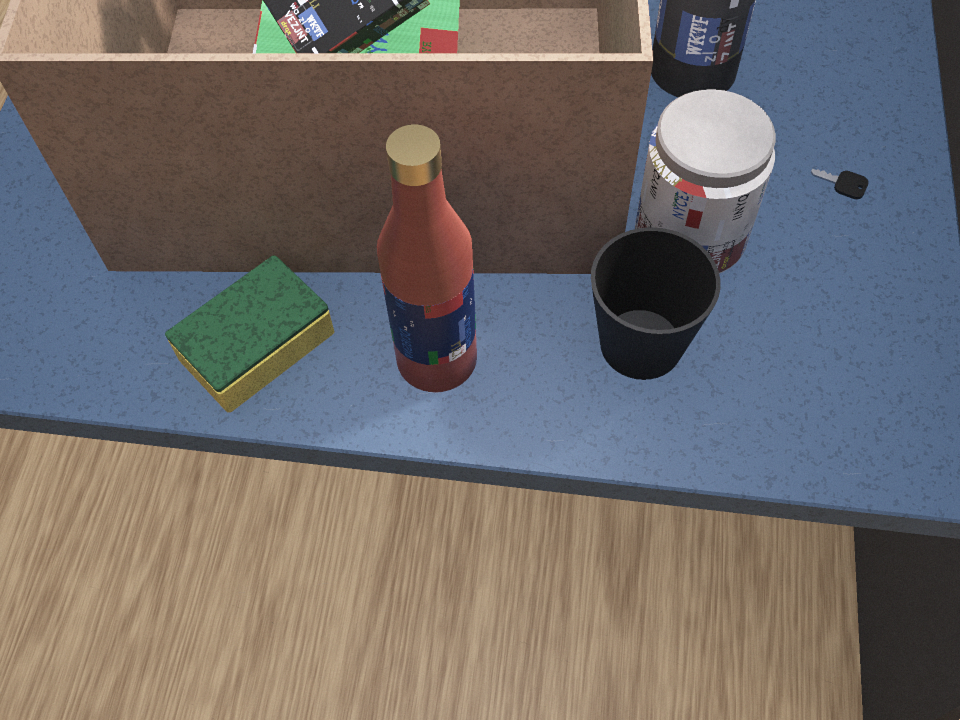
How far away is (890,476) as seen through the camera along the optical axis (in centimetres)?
71.8

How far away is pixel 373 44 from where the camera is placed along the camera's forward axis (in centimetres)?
83.7

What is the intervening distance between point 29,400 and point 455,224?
35.9 centimetres

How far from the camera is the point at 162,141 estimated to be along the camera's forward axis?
2.256 ft

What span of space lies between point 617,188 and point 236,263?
0.300 m

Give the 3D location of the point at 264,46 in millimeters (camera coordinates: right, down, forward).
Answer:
(-170, -248, 823)

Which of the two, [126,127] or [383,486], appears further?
[383,486]

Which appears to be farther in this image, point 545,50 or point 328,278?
point 545,50

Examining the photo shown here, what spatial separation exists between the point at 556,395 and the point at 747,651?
2.626ft

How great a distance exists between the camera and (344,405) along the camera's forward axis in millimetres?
754

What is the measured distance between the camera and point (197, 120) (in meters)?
0.670

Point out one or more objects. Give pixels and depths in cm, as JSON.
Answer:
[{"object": "cup", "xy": [651, 297], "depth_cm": 77.3}, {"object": "key", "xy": [845, 182], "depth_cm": 84.5}]

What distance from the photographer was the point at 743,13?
82.5cm

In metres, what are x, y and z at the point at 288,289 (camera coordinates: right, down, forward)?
(-0.140, -0.052, 0.760)

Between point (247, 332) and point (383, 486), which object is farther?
point (383, 486)

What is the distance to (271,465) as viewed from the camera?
5.089ft

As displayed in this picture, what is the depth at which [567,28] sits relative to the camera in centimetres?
94.1

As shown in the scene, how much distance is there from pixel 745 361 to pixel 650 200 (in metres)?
0.137
